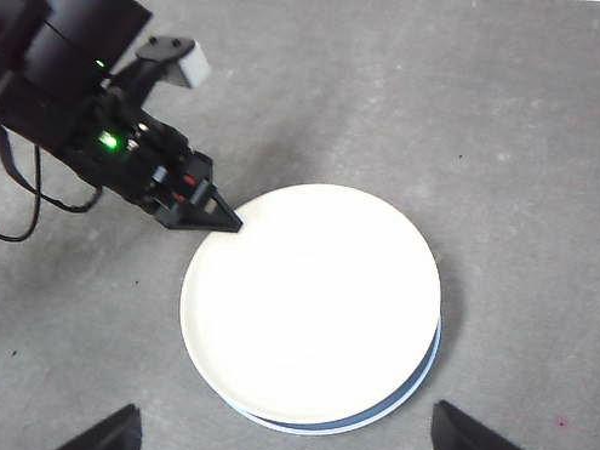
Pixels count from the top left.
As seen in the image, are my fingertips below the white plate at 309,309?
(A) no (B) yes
B

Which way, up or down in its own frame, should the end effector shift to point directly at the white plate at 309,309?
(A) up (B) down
B

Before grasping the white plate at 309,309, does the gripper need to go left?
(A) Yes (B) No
B

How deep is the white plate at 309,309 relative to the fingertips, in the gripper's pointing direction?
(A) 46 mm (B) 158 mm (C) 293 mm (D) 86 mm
C

